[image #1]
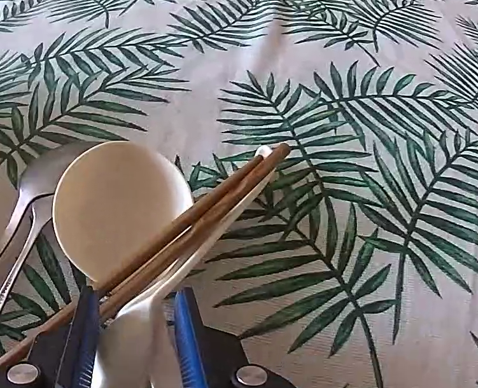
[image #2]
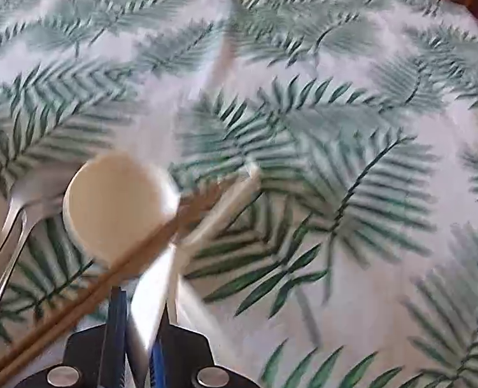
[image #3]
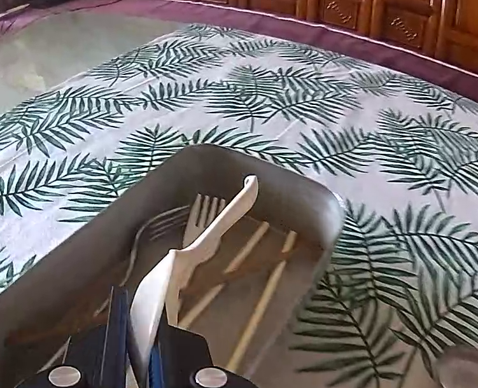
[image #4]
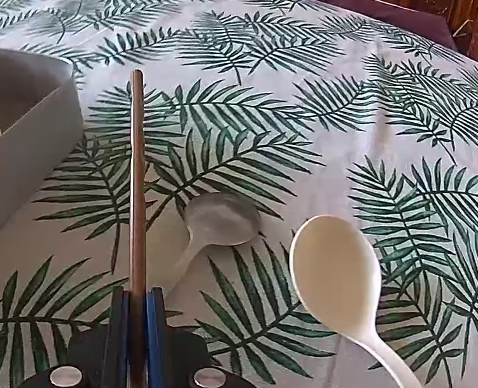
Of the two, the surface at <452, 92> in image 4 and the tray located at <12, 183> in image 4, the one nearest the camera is the tray located at <12, 183> in image 4.
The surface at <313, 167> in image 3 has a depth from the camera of 356mm.
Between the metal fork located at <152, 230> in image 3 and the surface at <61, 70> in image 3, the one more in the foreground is the metal fork located at <152, 230> in image 3.
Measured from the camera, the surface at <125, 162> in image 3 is 346mm away.
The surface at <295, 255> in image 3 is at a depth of 267mm.
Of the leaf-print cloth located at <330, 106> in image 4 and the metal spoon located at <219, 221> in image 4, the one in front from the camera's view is the metal spoon.
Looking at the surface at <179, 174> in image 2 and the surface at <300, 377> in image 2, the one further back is the surface at <179, 174> in image 2.
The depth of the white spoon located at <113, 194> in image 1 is 147mm.
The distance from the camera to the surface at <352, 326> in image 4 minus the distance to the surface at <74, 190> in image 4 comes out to -46mm.
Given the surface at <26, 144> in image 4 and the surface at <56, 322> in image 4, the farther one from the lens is the surface at <26, 144> in image 4.
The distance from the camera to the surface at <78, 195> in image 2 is 176mm.
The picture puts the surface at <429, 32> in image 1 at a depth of 304mm.
